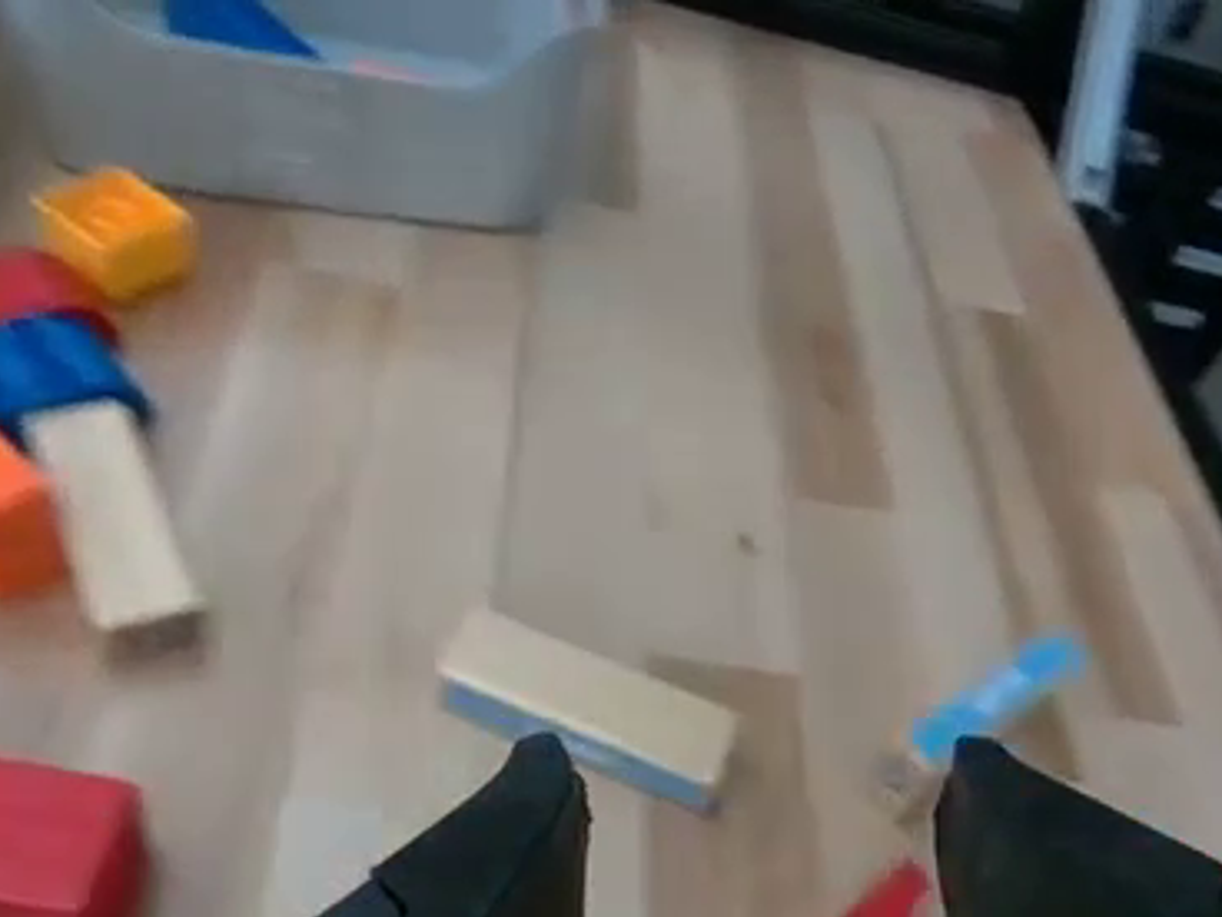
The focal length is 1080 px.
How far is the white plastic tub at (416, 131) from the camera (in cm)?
36.0
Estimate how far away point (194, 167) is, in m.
0.372
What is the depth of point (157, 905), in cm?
23.0
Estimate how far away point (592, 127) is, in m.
0.480
